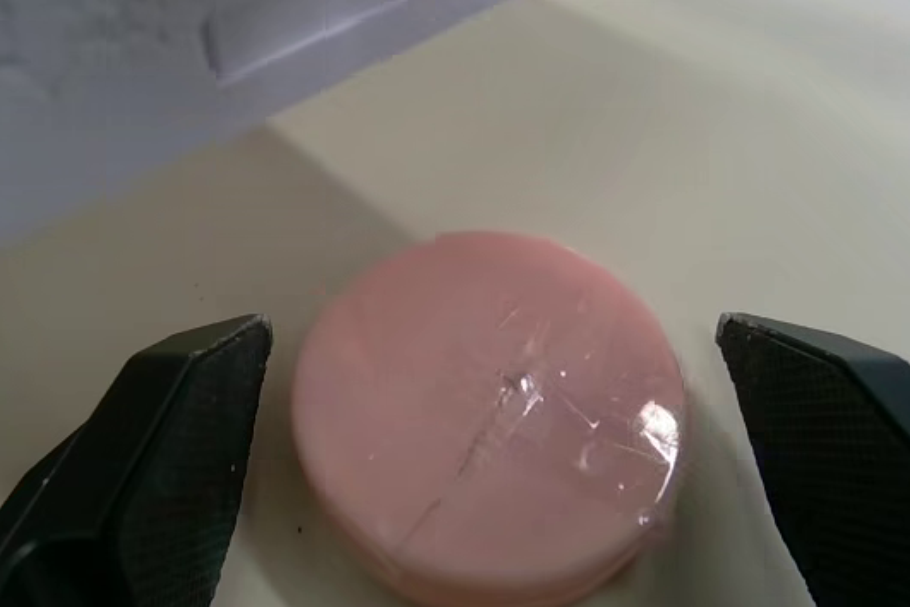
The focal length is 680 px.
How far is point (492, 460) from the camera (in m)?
0.082
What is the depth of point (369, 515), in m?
0.078
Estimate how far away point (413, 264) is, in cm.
9.9
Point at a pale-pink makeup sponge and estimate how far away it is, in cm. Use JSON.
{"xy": [490, 405], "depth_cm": 8.6}
